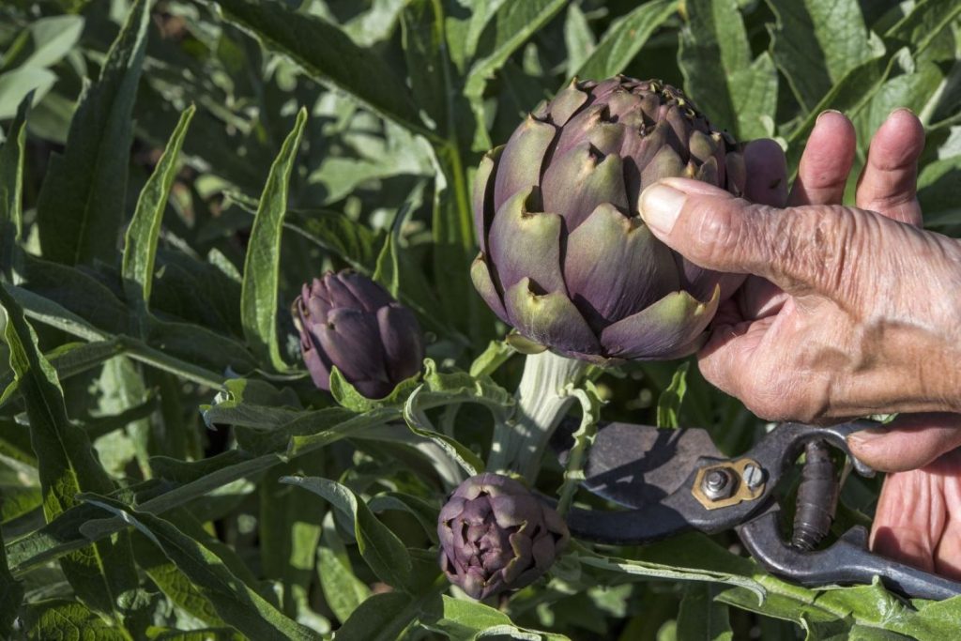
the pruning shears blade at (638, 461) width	1 inch.
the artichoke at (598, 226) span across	4 inches.
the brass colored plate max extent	1 inch.
